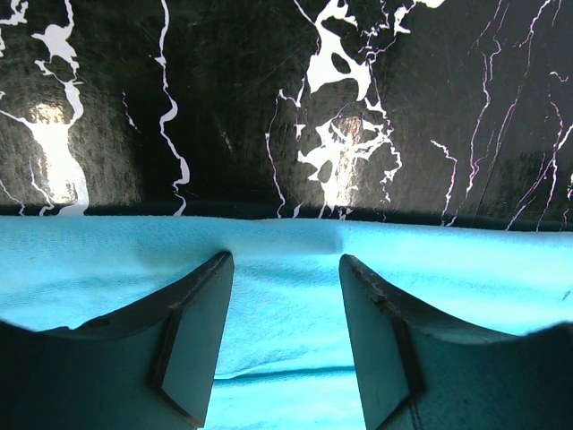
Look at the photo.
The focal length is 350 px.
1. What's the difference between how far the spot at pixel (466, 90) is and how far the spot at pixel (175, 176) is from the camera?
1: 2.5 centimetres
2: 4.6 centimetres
1
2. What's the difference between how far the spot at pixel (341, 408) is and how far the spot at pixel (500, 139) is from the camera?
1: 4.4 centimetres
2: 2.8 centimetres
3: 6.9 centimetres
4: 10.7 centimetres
1
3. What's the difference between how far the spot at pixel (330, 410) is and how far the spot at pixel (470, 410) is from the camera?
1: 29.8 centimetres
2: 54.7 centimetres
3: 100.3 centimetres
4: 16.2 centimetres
4
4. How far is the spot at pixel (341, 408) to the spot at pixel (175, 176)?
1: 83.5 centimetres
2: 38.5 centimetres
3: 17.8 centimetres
3
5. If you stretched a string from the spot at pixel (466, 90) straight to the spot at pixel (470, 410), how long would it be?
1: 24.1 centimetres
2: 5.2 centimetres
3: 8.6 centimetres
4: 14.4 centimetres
4
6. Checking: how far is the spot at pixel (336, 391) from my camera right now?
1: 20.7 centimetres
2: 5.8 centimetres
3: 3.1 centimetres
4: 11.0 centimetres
1
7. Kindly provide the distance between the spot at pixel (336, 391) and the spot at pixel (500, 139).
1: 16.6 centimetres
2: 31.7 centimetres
1
